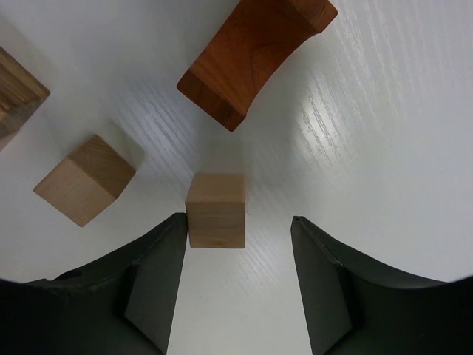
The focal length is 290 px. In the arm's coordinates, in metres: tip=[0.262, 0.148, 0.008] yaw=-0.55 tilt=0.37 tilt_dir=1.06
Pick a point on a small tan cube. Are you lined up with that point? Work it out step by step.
Small tan cube: pixel (216, 211)
Going straight down, the gripper lands at: (236, 223)
Gap right in the picture ≈ -0.009 m
Gap up in the picture ≈ 0.009 m
Picture right, in the arm's axes = (cos(yaw), sin(yaw)) = (cos(-0.55), sin(-0.55)) = (0.853, -0.523)
Picture up, in the arm's axes = (-sin(yaw), cos(yaw)) = (0.523, 0.853)
Move = gap right × picture right + gap up × picture up = -0.009 × (0.853, -0.523) + 0.009 × (0.523, 0.853) = (-0.003, 0.012) m
Goal = tip + move = (0.262, 0.148) + (-0.003, 0.012) = (0.259, 0.160) m
Distance to move = √((-0.003)² + 0.012²) = 0.012 m
Lined up (within 0.02 m)? 0.012 < 0.02, so yes
